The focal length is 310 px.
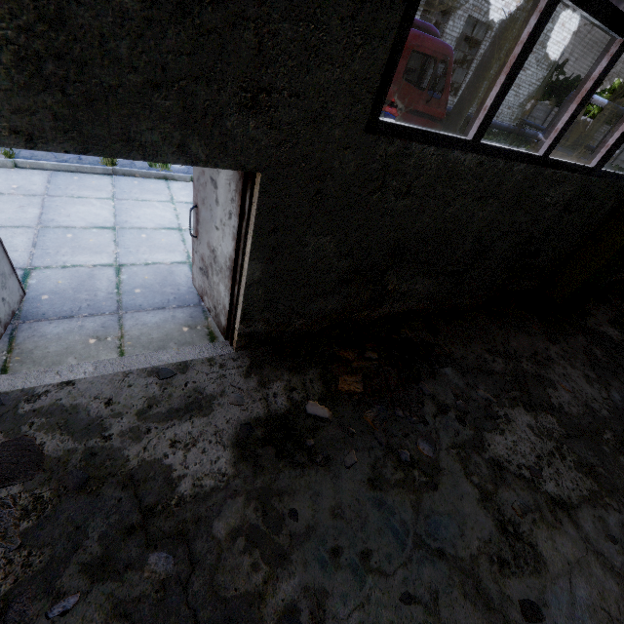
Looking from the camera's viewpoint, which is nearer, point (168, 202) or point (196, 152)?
point (196, 152)

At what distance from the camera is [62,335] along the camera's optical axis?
3.53m

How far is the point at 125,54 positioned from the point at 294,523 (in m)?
3.48

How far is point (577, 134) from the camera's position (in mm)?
43531

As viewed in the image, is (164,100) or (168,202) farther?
(168,202)

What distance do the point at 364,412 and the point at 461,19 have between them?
33930 millimetres

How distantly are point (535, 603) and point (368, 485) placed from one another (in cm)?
166

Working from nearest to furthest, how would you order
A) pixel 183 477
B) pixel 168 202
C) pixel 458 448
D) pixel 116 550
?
1. pixel 116 550
2. pixel 183 477
3. pixel 458 448
4. pixel 168 202

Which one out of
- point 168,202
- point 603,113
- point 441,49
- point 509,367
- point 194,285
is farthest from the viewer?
point 603,113

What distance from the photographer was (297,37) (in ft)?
6.28

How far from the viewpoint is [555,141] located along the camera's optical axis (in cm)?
360

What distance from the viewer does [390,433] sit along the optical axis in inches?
141

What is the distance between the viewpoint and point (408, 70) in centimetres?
3130

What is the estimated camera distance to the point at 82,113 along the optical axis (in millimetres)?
1757

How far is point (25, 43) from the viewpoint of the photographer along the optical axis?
150cm

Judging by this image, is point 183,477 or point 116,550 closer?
point 116,550

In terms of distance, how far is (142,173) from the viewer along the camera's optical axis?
6543 mm

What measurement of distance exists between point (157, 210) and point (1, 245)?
2946 millimetres

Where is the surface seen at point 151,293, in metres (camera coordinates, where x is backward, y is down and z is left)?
(-4.32, -0.25, 2.22)

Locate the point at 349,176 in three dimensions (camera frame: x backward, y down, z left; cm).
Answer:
(-276, -119, -33)

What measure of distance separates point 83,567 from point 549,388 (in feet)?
19.7

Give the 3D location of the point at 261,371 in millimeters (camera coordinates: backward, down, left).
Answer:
(-3744, 720, 603)

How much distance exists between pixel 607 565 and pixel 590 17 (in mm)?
5145
